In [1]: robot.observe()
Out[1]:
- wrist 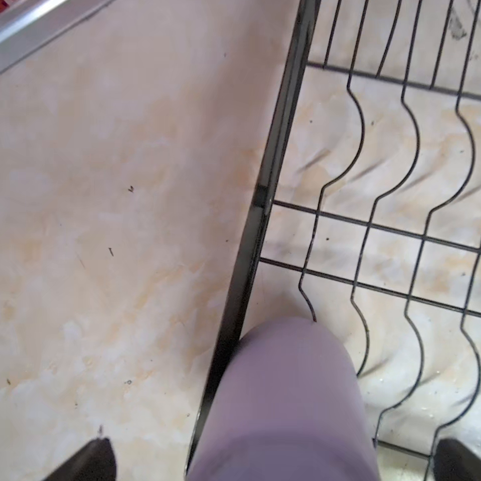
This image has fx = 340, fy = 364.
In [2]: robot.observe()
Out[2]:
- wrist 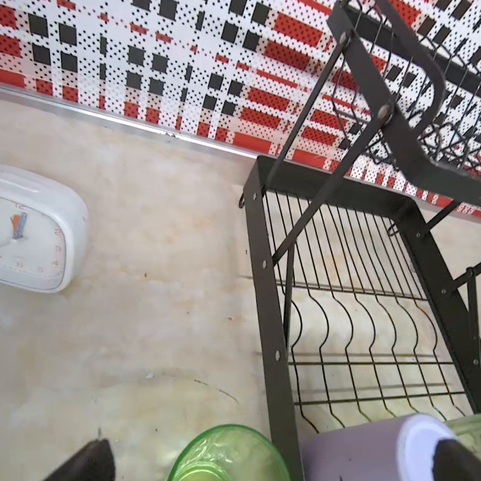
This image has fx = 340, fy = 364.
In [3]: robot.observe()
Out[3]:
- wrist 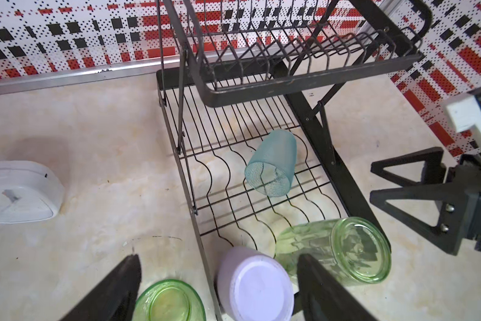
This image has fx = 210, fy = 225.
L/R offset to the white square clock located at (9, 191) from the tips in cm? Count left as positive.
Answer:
+25.9
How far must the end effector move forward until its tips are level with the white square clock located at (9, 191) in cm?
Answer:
14.9
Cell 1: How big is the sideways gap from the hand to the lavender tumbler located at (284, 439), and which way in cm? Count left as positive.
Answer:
-0.4
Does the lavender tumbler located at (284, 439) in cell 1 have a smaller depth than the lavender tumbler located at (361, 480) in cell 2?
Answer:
yes
